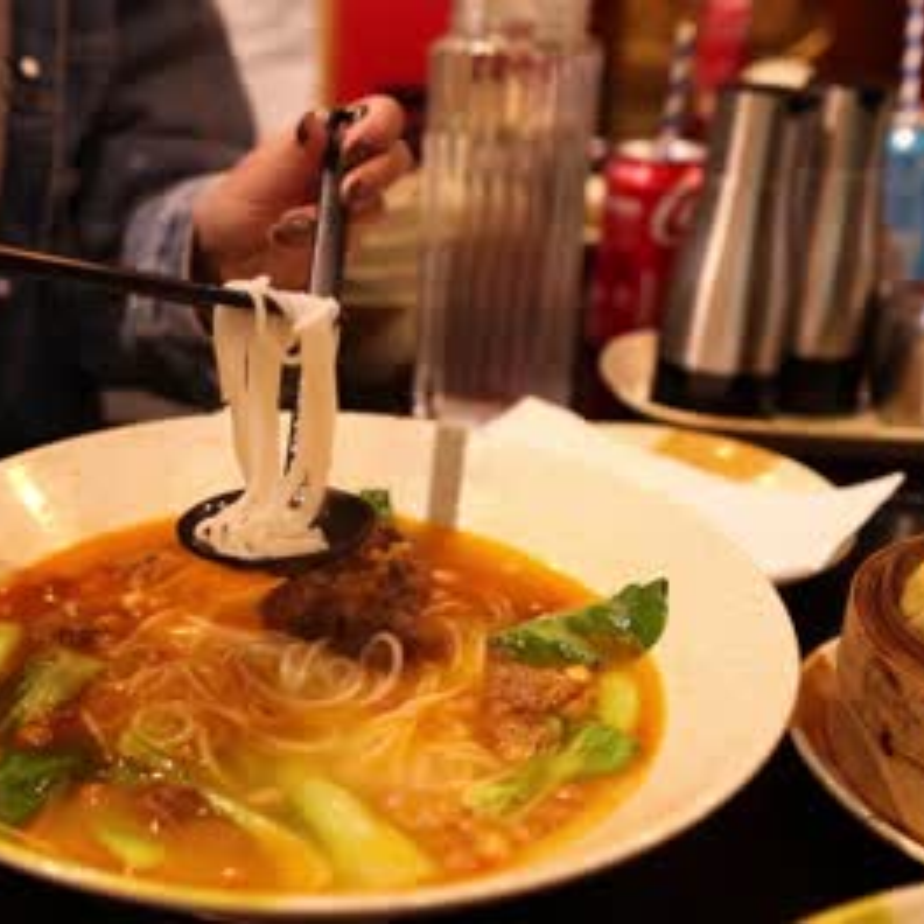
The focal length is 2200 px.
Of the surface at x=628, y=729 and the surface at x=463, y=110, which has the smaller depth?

surface at x=628, y=729

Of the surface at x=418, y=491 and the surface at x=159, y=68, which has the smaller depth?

surface at x=418, y=491

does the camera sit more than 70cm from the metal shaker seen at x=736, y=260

Yes.

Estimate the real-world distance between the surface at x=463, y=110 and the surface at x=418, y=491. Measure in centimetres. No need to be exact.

28

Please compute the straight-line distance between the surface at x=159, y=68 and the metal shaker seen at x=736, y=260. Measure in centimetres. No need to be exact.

27

